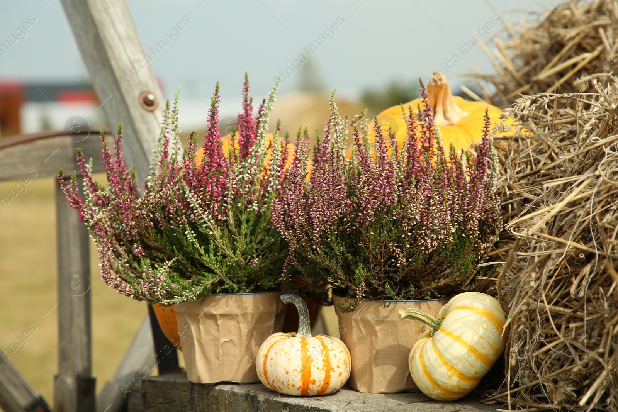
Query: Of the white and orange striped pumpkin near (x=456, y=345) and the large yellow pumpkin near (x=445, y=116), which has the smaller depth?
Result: The white and orange striped pumpkin.
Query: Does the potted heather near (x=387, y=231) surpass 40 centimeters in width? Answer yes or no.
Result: No.
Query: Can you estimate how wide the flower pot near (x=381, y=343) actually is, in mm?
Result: Roughly 100 millimeters.
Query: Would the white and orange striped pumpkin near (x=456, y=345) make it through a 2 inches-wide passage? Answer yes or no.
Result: No.
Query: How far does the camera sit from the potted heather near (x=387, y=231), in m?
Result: Roughly 0.828 meters.
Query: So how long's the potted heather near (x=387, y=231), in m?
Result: Roughly 0.327 meters.
